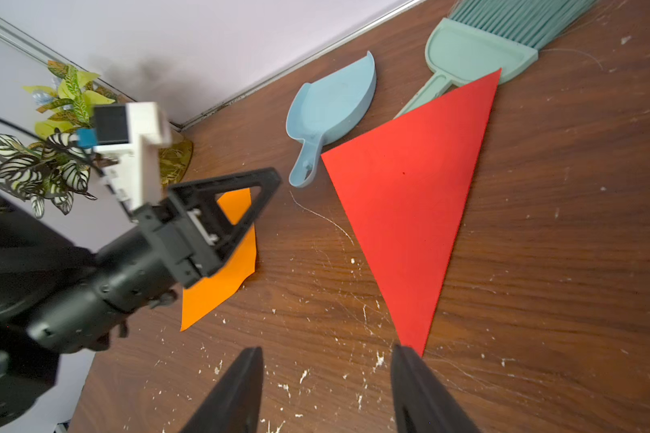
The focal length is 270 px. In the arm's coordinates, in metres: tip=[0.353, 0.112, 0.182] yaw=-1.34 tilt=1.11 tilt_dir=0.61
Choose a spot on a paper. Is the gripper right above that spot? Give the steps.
Paper: pixel (212, 291)
Where the gripper would land: (445, 373)
Gap right in the picture ≈ -0.327 m
Gap up in the picture ≈ 0.104 m
Picture right, in the arm's axes = (cos(yaw), sin(yaw)) = (cos(-1.34), sin(-1.34)) = (0.229, -0.973)
Picture up, in the arm's axes = (-sin(yaw), cos(yaw)) = (0.973, 0.229)
Move = gap right × picture right + gap up × picture up = -0.327 × (0.229, -0.973) + 0.104 × (0.973, 0.229) = (0.026, 0.342) m
Target = tip + move = (0.353, 0.112) + (0.026, 0.342) = (0.379, 0.454) m
Length of the move = √(0.026² + 0.342²) = 0.343 m
Lined up (within 0.02 m)? 0.343 ≥ 0.02, so no
